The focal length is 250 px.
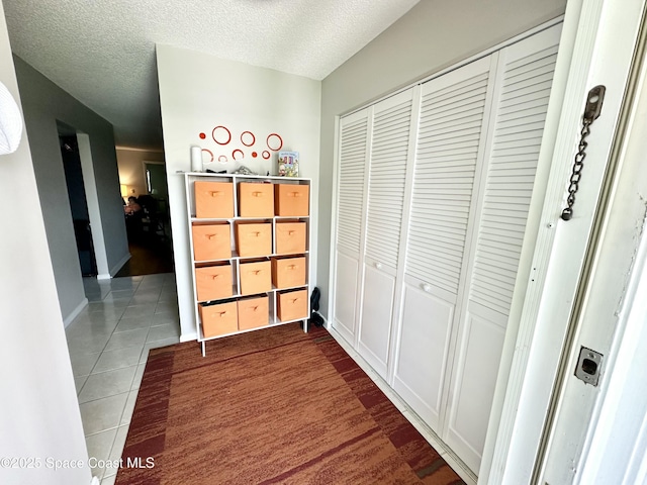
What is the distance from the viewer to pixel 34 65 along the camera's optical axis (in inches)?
91.3

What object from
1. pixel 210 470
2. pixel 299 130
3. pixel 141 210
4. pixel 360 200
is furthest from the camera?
pixel 141 210

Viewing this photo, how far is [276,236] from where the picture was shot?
2283 millimetres

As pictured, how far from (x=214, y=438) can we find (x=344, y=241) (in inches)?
64.3

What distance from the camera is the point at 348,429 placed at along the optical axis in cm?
153

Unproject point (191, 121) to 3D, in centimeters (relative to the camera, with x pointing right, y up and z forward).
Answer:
(-109, 100, 208)

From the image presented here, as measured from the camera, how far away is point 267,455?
4.51 ft

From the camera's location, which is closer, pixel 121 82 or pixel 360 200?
pixel 360 200

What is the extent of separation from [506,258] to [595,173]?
2.19 feet

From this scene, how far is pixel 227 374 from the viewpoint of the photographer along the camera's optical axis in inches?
77.4

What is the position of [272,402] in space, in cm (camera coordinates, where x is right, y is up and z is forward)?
(-35, -109, 171)

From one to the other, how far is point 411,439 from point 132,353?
2.30 metres

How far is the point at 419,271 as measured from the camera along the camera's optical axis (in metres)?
1.54

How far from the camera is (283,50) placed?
1944mm

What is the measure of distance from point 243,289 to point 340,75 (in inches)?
80.1

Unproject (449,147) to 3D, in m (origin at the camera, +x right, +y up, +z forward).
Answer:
(0.66, 0.50, 1.32)

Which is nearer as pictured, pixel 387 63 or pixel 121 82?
pixel 387 63

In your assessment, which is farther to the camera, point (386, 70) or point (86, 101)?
point (86, 101)

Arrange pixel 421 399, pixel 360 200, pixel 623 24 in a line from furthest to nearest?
pixel 360 200, pixel 421 399, pixel 623 24

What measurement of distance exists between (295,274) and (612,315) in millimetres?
2082

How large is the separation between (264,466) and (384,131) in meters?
2.12

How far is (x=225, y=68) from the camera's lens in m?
2.12

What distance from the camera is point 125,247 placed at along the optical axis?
16.7 feet
